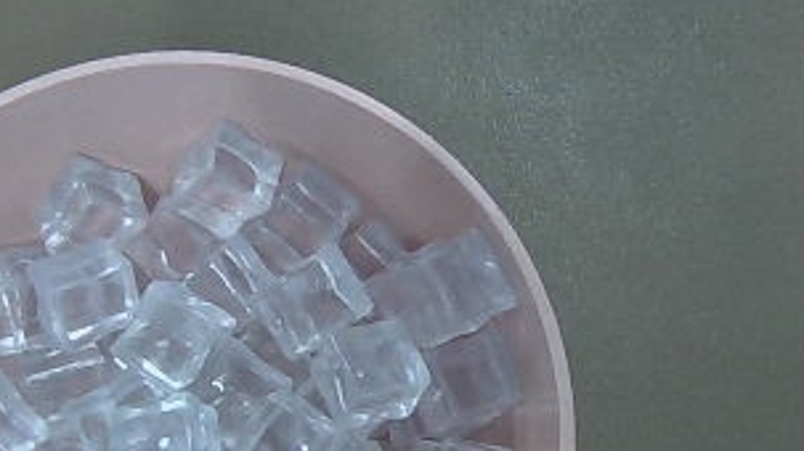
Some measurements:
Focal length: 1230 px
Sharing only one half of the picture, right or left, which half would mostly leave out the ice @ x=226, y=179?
right
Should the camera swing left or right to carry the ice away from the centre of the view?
right
